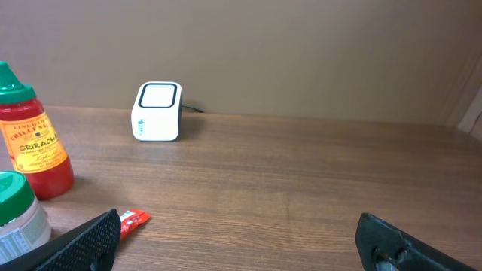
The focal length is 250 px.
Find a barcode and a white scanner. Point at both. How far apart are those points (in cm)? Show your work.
Barcode: at (13, 245), depth ≈ 23.7 cm
White scanner: at (156, 109), depth ≈ 47.6 cm
Difference in the image plane ≈ 16.8 cm
Depth difference = 47.6 - 23.7 = 23.9 cm
Straight-line distance = √(difference in the image plane² + depth difference²) = √(16.8² + 23.9²) = 29.2 cm
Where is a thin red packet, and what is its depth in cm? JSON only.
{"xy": [134, 217], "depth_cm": 30.6}
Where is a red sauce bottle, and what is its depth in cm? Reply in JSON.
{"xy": [39, 156], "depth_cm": 31.0}
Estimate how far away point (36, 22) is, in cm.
54.6
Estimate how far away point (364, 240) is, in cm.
9.0
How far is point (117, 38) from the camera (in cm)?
55.6
